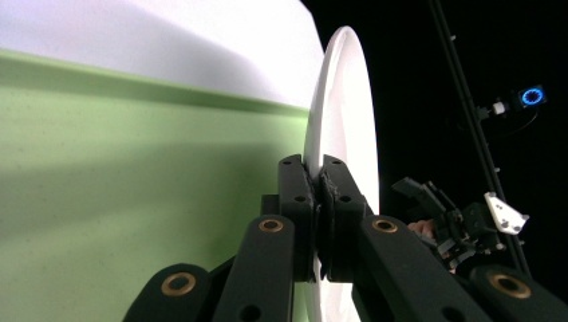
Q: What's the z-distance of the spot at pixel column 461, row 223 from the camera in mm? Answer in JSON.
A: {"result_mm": 395}
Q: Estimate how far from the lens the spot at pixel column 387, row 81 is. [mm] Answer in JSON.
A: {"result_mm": 1250}
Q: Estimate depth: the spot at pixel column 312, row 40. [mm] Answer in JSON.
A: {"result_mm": 534}
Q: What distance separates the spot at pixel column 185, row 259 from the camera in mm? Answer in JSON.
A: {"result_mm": 145}
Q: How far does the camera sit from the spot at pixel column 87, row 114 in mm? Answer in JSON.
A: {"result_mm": 120}
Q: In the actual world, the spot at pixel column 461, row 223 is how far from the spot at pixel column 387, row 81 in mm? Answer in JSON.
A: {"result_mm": 979}
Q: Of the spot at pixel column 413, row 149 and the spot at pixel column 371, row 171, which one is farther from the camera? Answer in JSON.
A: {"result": "spot at pixel column 413, row 149"}
